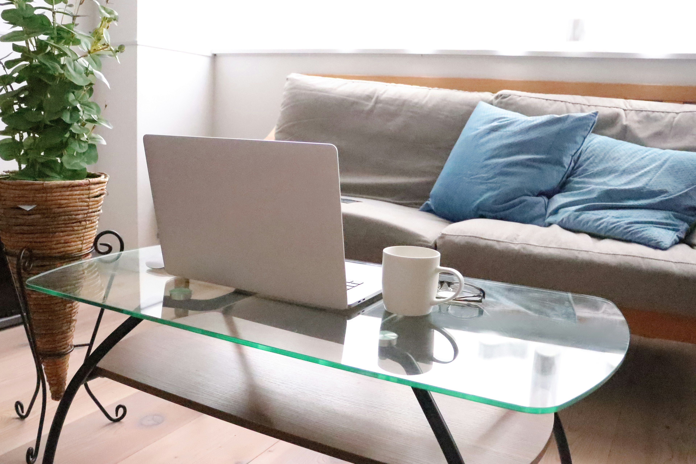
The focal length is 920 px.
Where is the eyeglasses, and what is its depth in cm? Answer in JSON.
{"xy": [465, 293], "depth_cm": 145.7}
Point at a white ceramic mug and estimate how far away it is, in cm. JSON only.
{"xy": [413, 279], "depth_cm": 129.0}
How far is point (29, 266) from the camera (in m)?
1.70
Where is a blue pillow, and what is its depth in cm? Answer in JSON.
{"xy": [507, 165], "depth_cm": 220.6}
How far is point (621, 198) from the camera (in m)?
2.08
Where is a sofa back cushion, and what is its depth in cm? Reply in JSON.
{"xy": [379, 132], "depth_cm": 252.9}
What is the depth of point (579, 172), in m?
2.21
